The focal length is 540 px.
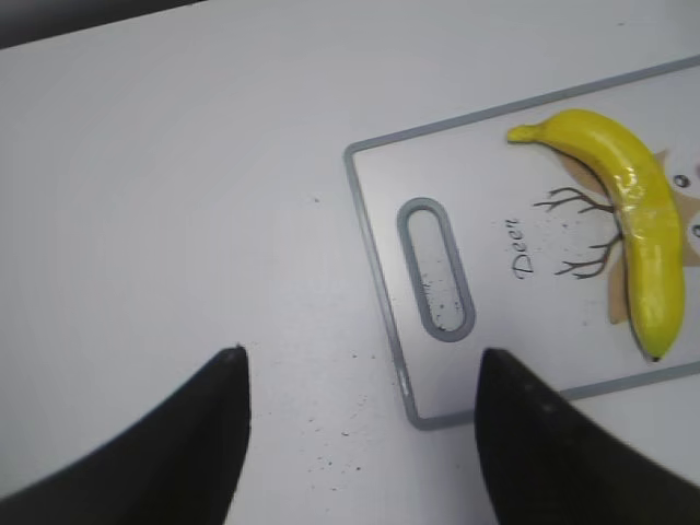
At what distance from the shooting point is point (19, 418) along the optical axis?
0.41 meters

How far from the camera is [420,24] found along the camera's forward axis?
0.43 meters

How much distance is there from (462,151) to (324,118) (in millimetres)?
112

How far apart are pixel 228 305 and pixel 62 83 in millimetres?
234

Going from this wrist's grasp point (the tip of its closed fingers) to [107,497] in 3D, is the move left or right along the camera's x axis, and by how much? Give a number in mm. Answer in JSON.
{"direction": "left", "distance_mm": 32}

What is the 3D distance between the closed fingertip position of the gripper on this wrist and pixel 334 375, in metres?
0.29

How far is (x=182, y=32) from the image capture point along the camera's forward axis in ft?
1.47

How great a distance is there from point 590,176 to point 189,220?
0.31 meters

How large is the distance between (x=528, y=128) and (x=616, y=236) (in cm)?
10.1

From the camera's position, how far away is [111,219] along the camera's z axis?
1.409 feet

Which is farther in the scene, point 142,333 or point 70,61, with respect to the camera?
point 70,61

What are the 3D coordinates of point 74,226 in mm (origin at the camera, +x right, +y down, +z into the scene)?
(-219, -14, 431)

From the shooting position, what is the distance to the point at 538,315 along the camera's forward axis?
390mm

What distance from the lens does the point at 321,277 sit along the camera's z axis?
41.1cm

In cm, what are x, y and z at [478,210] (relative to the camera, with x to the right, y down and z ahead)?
(9.6, -2.5, 40.4)

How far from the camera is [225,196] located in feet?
1.40

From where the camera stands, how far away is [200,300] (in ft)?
1.36

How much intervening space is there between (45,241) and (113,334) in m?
0.09

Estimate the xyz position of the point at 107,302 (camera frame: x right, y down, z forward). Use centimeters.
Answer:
(-18.8, 4.5, 42.0)

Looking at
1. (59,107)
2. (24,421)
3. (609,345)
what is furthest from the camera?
(59,107)

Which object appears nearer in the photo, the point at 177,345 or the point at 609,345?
the point at 609,345

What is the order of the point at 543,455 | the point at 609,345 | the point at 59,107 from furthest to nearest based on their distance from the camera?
1. the point at 59,107
2. the point at 609,345
3. the point at 543,455

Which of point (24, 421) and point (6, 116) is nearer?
point (24, 421)

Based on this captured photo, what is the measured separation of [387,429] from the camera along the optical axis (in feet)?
1.28

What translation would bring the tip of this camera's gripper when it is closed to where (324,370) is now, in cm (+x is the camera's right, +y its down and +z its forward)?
(-2.2, 6.2, 28.0)

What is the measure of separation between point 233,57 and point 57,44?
152mm

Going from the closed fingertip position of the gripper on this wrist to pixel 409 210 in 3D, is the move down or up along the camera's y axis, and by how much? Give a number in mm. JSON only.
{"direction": "up", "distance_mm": 57}
